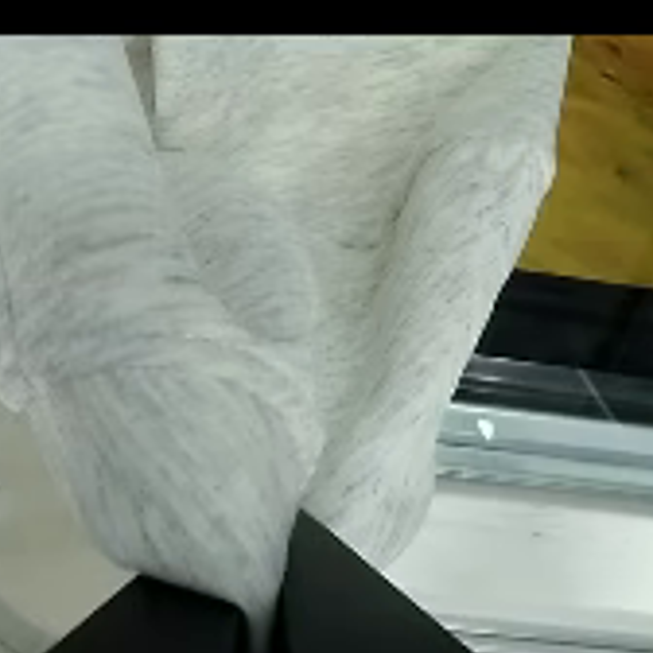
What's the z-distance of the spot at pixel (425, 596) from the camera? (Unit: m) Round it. 0.45 m
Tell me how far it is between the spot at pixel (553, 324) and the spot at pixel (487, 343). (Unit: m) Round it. 0.03 m
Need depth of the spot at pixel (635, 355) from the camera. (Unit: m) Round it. 0.41 m
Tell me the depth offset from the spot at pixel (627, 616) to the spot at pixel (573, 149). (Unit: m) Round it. -0.11 m
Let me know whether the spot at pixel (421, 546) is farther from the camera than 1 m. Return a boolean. false
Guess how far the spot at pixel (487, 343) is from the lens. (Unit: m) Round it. 0.40 m
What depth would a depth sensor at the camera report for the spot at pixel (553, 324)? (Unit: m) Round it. 0.40 m
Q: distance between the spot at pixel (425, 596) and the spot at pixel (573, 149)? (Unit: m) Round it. 0.23 m
